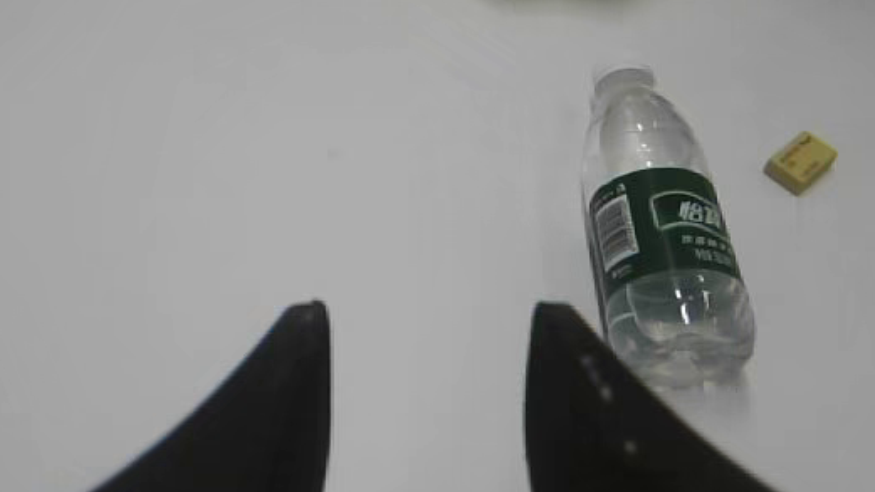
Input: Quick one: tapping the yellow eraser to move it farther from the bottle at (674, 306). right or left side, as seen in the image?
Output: Left.
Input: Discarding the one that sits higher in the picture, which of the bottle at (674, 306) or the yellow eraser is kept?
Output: The bottle.
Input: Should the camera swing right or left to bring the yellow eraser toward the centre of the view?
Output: Right.
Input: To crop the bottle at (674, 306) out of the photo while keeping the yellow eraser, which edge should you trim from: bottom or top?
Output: Bottom.
